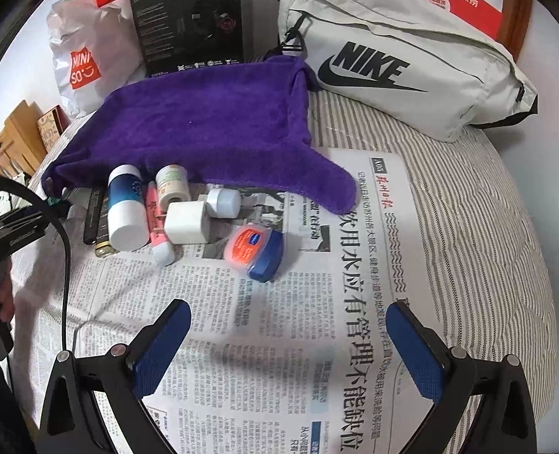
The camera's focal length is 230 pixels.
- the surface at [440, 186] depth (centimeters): 20.1
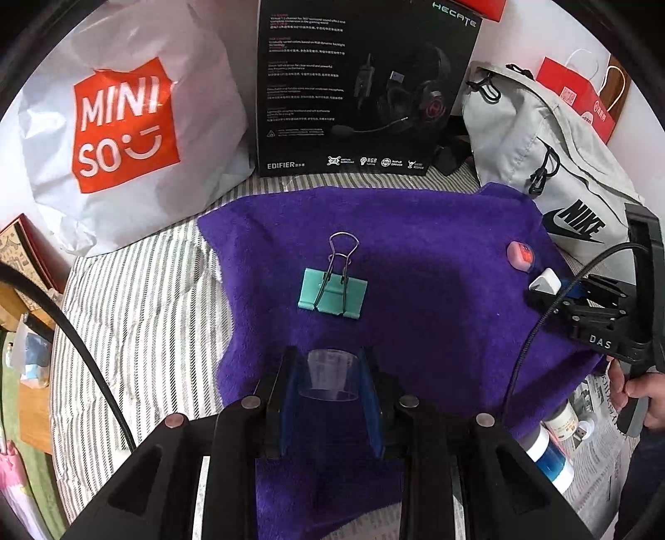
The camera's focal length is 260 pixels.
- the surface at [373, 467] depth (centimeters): 11.8
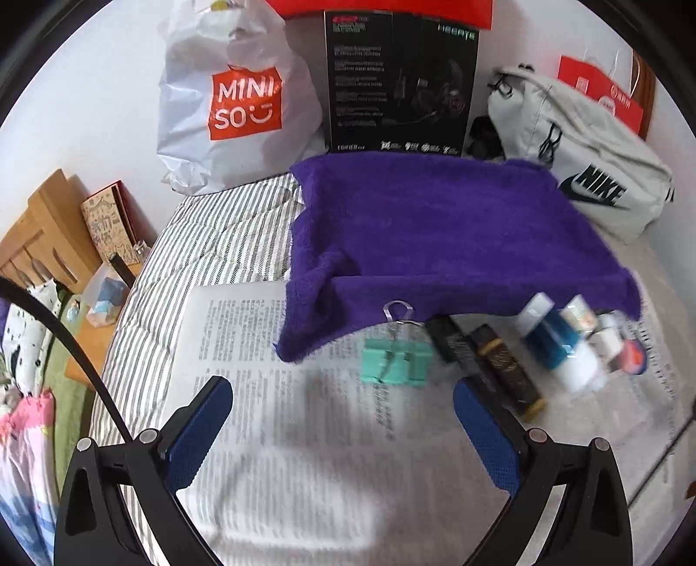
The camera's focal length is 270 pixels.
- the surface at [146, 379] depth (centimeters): 16.3
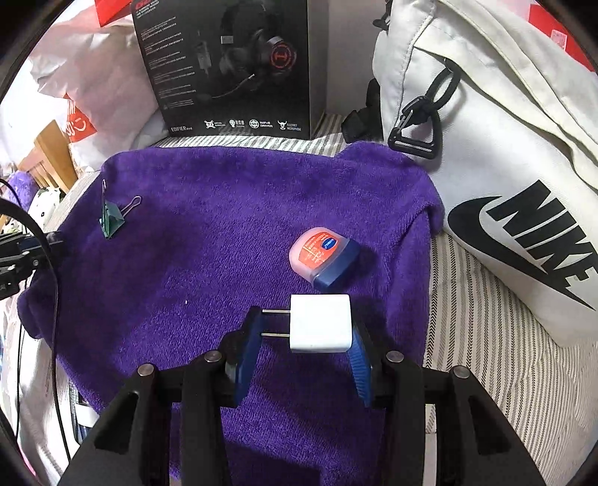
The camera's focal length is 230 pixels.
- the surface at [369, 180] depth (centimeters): 14.5
